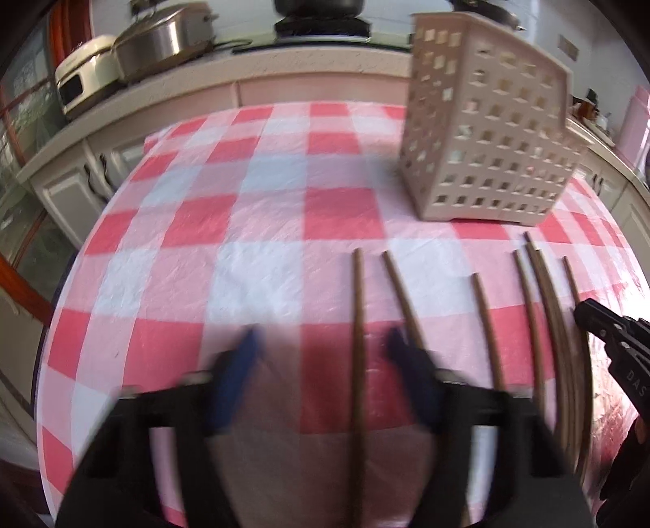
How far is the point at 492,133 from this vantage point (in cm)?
10.9

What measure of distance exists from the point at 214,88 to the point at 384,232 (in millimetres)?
362

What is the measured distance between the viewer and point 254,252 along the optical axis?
6.24 inches

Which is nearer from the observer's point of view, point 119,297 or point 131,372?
point 131,372

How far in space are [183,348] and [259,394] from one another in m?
0.052

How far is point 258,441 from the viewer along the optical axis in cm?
9.4

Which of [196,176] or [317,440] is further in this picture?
[196,176]

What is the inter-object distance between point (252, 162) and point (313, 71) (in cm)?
20.1

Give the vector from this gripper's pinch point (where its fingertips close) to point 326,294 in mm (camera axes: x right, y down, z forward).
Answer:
(1, -20, 10)

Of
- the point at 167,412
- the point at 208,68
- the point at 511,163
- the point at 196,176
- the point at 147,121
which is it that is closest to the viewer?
the point at 167,412

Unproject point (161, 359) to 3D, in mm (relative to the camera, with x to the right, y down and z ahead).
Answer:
(-93, 53, 115)

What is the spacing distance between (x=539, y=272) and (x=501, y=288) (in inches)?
1.93

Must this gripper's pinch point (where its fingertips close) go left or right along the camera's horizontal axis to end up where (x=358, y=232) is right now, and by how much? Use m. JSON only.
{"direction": "right", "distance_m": 0.024}

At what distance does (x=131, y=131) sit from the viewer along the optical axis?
1.058 ft

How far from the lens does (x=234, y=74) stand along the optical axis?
272 mm

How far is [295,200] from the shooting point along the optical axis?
0.617 ft

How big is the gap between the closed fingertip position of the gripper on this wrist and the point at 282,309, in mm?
25

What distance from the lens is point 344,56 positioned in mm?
261

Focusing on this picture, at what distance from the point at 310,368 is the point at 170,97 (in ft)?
1.446

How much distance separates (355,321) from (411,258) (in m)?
0.058

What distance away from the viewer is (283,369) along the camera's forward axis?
11.6 cm

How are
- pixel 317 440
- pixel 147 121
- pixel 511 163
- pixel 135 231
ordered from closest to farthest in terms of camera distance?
1. pixel 317 440
2. pixel 511 163
3. pixel 135 231
4. pixel 147 121

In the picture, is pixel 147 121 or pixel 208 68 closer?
pixel 208 68

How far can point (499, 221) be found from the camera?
177 mm

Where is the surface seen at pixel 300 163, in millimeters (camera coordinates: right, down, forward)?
(-22, -98, 221)

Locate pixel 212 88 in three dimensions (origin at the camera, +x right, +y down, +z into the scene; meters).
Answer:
(-0.177, -0.284, 0.294)

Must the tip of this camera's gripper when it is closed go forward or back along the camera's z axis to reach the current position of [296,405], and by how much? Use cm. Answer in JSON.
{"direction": "back", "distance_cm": 2.5}
